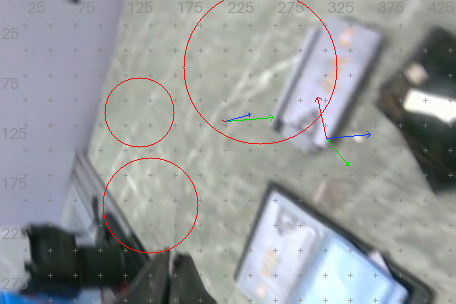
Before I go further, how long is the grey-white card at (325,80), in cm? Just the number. 10.0
